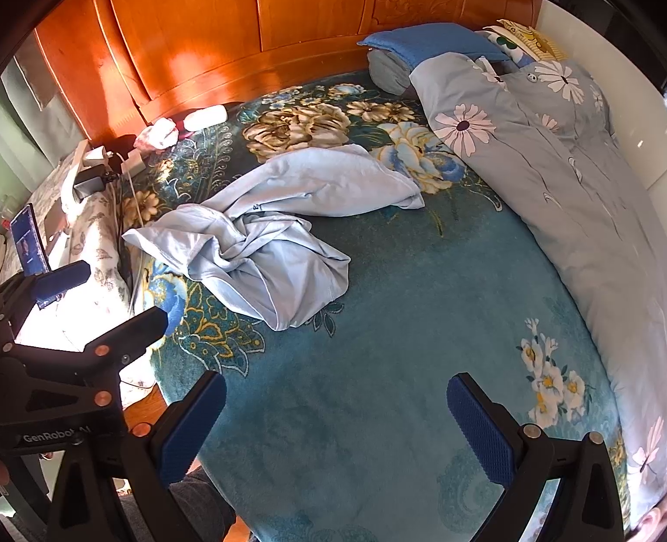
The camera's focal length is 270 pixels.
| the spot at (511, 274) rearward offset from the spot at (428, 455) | 10.8 cm. |
